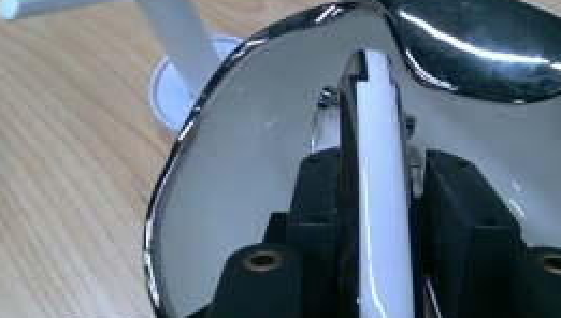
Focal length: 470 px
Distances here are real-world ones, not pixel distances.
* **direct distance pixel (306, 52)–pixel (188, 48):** 9.6 cm.
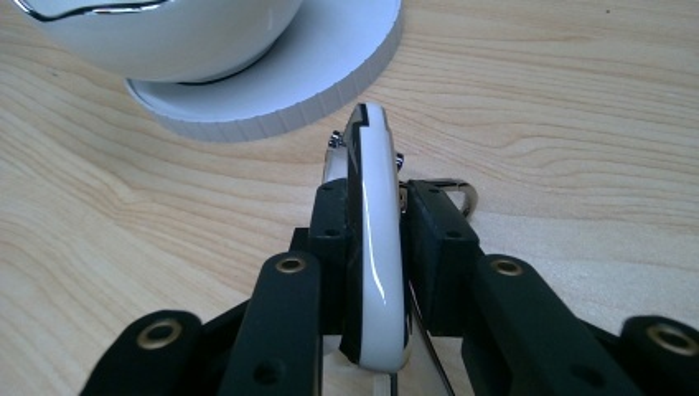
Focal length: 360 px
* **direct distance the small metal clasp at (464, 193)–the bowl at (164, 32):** 12.9 cm.
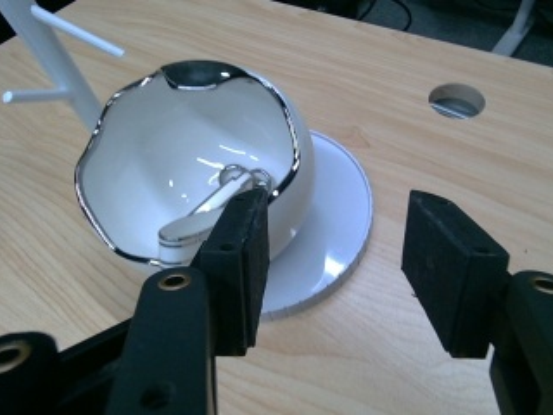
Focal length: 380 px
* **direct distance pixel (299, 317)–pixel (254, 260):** 16.9 cm.
